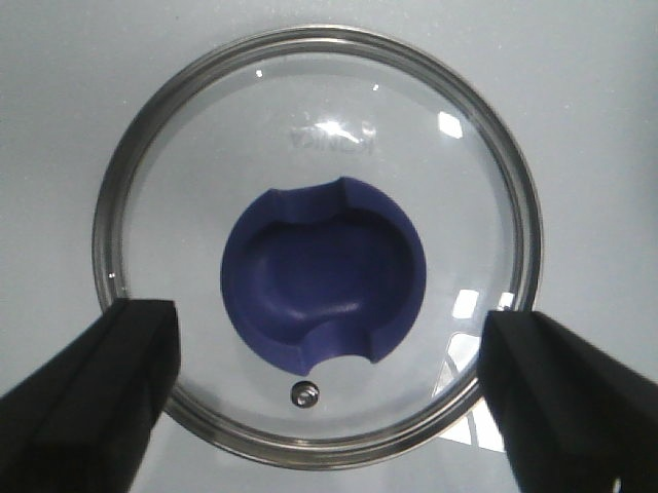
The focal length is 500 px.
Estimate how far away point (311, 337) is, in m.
0.15
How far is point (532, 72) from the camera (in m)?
0.21
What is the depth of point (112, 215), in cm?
20.4
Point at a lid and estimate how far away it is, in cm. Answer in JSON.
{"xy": [325, 199], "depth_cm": 15.2}
